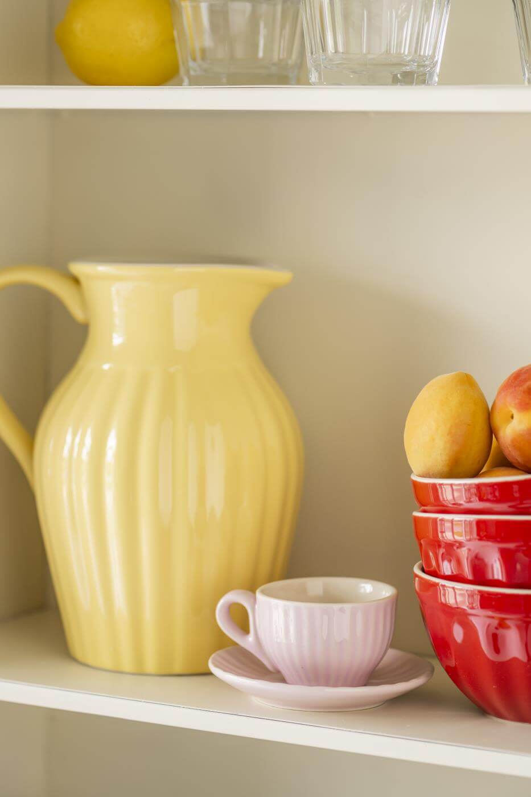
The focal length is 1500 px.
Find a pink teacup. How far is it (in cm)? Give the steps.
Location: (315, 627)
Edge pixels: (218, 623), (391, 632)
Size in the image = √((391 − 218)² + (632 − 623)²) = 173 px
Real size ≈ 10.1 cm
Distance from the camera = focal length × real size / size in the image = 1500 × 10.1 / 173 = 87.6 cm
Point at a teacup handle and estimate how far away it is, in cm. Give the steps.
Location: (237, 631)
Edge pixels: (227, 592), (272, 672)
Size in the image = √((272 − 227)² + (672 − 592)²) = 92 px
Real size ≈ 5.5 cm
Distance from the camera = focal length × real size / size in the image = 1500 × 5.5 / 92 = 89.7 cm
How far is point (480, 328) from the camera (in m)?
0.99
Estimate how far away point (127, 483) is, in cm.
91.2
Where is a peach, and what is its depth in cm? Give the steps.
Location: (448, 428)
Edge pixels: (439, 477), (459, 372)
Size in the image = √((459 − 439)² + (477 − 372)²) = 107 px
Real size ≈ 6.1 cm
Distance from the camera = focal length × real size / size in the image = 1500 × 6.1 / 107 = 85.5 cm
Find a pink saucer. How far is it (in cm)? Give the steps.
Location: (320, 697)
Edge pixels: (211, 671), (425, 682)
Size in the image = √((425 − 211)² + (682 − 671)²) = 214 px
Real size ≈ 12.5 cm
Distance from the camera = focal length × real size / size in the image = 1500 × 12.5 / 214 = 87.6 cm
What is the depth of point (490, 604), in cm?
82.2
